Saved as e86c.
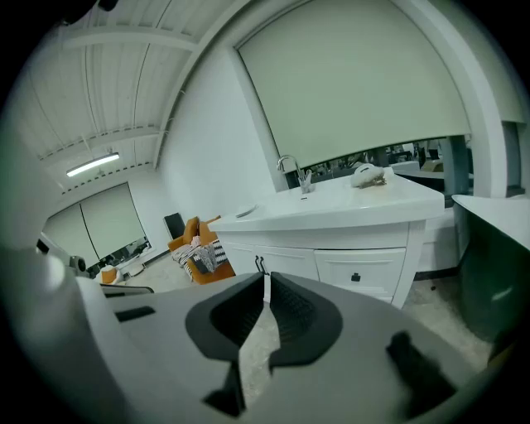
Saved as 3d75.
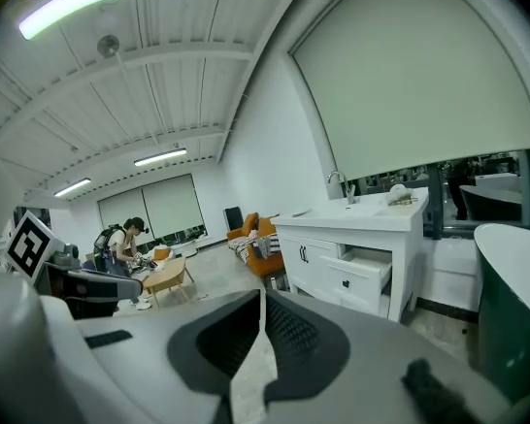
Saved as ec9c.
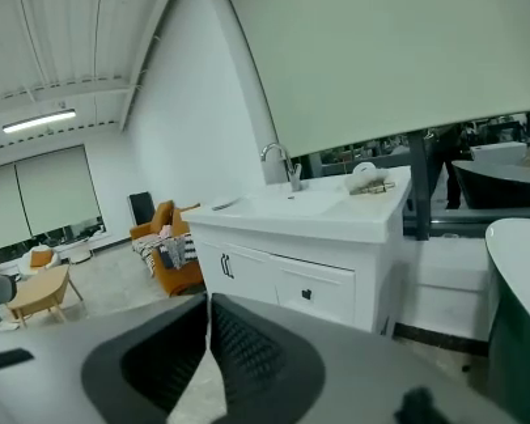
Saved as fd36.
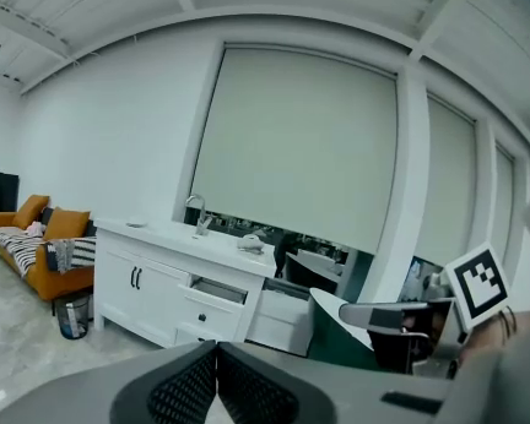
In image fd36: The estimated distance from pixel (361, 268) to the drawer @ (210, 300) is 155.1 centimetres.
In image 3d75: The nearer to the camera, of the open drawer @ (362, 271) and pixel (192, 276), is the open drawer @ (362, 271).
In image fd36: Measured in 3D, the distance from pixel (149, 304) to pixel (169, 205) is 76.5 centimetres.
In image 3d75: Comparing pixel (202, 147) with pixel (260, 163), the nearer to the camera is pixel (260, 163).
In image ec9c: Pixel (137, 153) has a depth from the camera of 346.2 centimetres.
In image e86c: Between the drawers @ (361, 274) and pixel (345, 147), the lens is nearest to the drawers @ (361, 274).
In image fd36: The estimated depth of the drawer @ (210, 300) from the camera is 64.5 centimetres.
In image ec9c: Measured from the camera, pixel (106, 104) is 266.5 centimetres away.
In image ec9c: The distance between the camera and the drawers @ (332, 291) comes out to 56.7 centimetres.
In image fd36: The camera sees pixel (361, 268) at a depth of 169.3 centimetres.
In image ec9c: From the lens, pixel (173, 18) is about 129.4 centimetres away.
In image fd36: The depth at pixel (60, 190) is 134.6 centimetres.
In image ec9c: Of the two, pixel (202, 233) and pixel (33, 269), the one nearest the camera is pixel (202, 233).
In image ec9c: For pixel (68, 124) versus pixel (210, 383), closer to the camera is pixel (210, 383).
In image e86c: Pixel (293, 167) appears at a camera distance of 102.0 centimetres.
